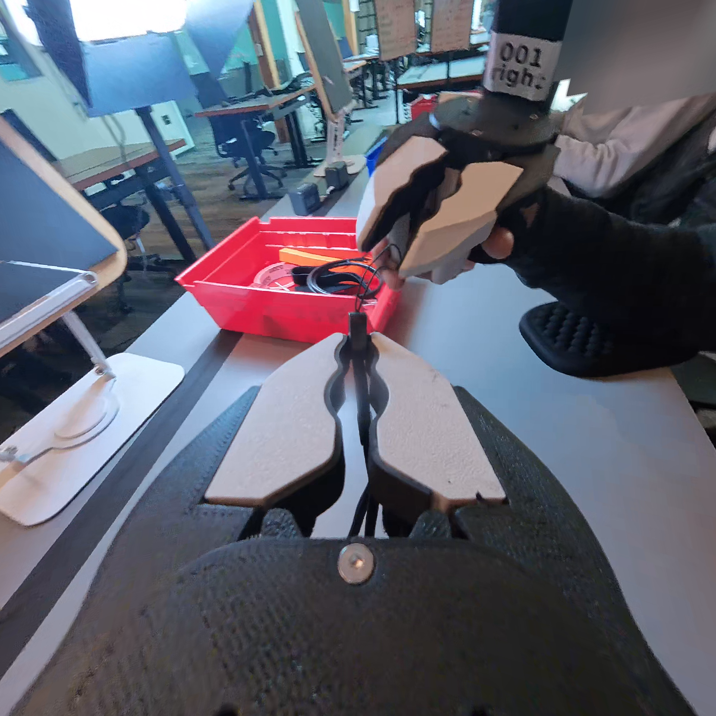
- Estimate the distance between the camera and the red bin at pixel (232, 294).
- roughly 41.0 centimetres
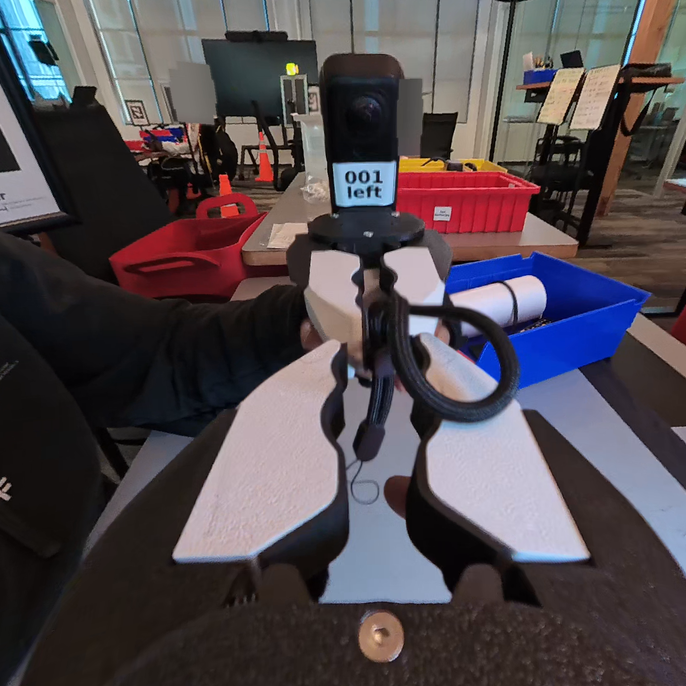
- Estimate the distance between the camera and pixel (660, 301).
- roughly 225.1 centimetres
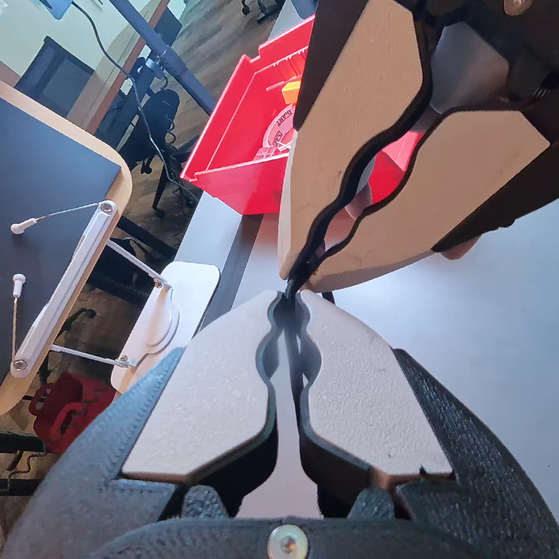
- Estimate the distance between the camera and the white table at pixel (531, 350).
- roughly 22.1 centimetres
